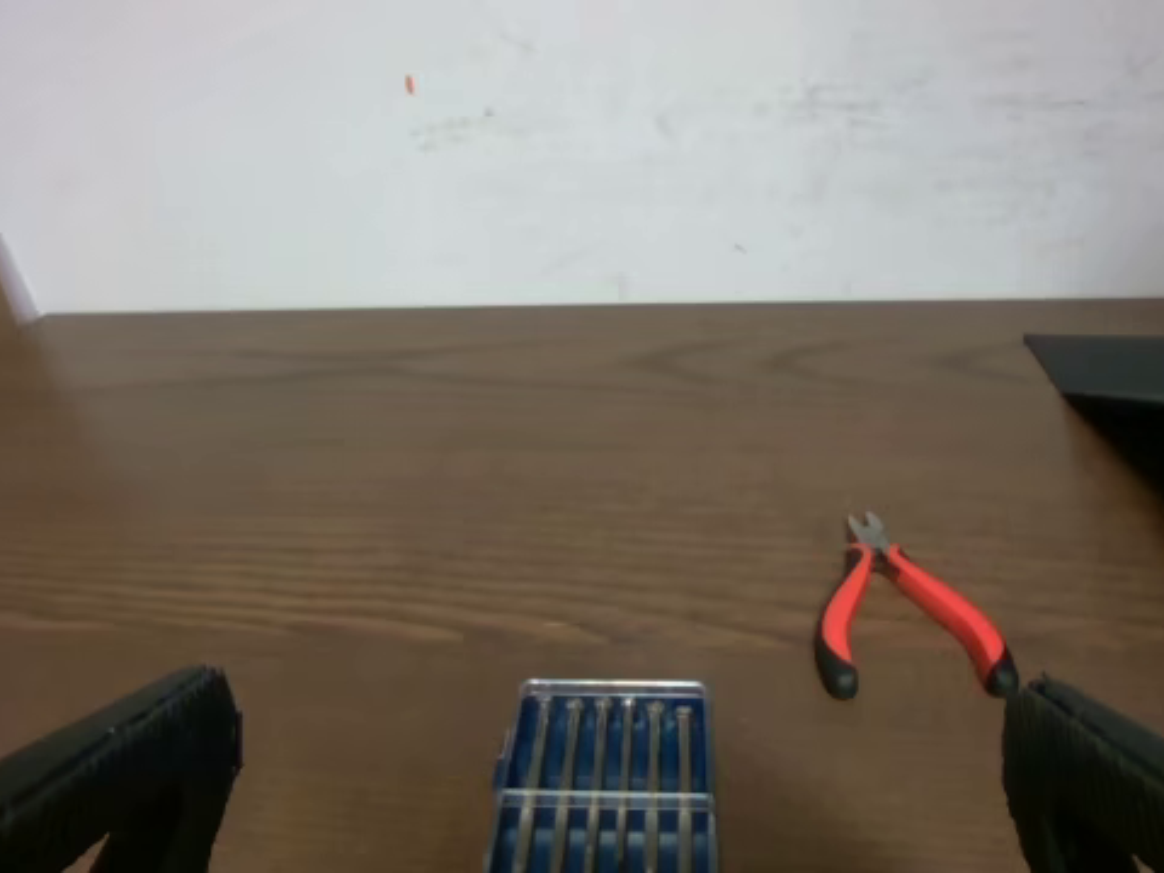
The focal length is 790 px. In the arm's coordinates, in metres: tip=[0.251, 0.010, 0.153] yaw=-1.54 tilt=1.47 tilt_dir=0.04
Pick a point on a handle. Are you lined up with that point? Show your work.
Handle: pixel (830, 641)
Going straight down, the gripper lands: below the image
Gap right in the image ~ 0.072 m
Gap up in the image ~ 0.154 m
Image right, in the arm's axes = (cos(yaw), sin(yaw)) = (cos(-1.54), sin(-1.54)) = (0.031, -1.000)
Image up, in the arm's axes = (-sin(yaw), cos(yaw)) = (1.000, 0.031)
Move = gap right * image right + gap up * image up = 0.072 * (0.031, -1.000) + 0.154 * (1.000, 0.031) = (0.156, -0.067) m
Target = tip + move = (0.251, 0.010) + (0.156, -0.067) = (0.407, -0.057) m
Length of the move = sqrt(0.156**2 + (-0.067)**2) = 0.170 m
Lined up (within 0.02 m)? 0.170 >= 0.02, so no
